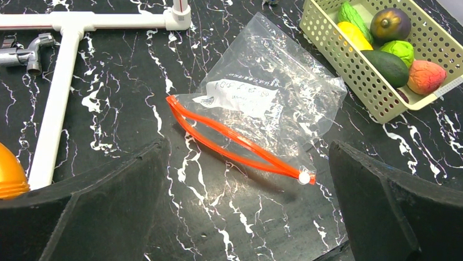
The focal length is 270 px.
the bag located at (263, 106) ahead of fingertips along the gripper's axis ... 159 mm.
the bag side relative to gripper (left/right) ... Right.
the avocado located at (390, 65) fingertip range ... 391 mm.
